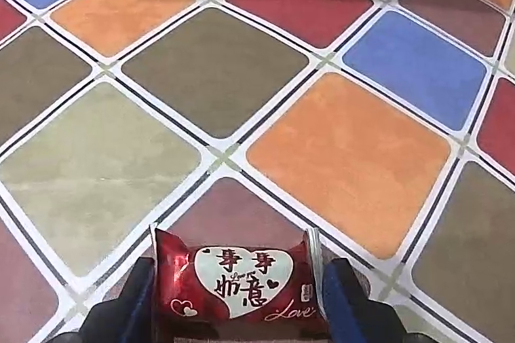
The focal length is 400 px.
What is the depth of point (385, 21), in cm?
20.6
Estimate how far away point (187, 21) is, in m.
0.199
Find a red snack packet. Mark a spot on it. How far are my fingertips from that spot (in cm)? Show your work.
Where the fingertips would meet: at (240, 270), depth ~ 13.1 cm
Red snack packet: at (219, 283), depth ~ 10.7 cm
Forward = object depth - fingertip depth = 10.7 - 13.1 = -2.4 cm
Right of the fingertips ~ -0.6 cm
Down from the fingertips ~ -0.3 cm
Straight-line distance = sqrt(forward**2 + right**2 + down**2) = sqrt((-2.4)**2 + (-0.6)**2 + (-0.3)**2) = 2.5 cm
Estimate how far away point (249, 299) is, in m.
0.108
